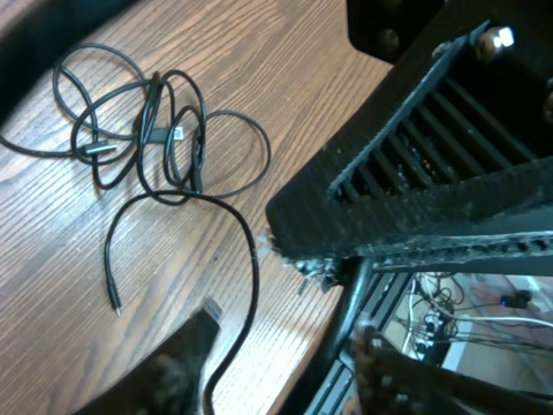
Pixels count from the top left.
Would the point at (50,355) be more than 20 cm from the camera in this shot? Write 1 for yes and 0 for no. 1
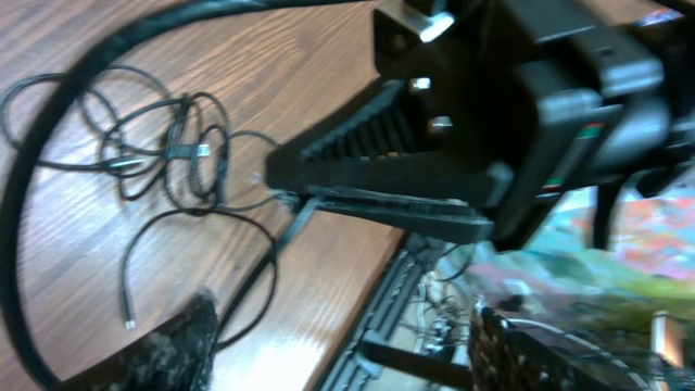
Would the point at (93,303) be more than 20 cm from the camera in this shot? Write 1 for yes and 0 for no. 1
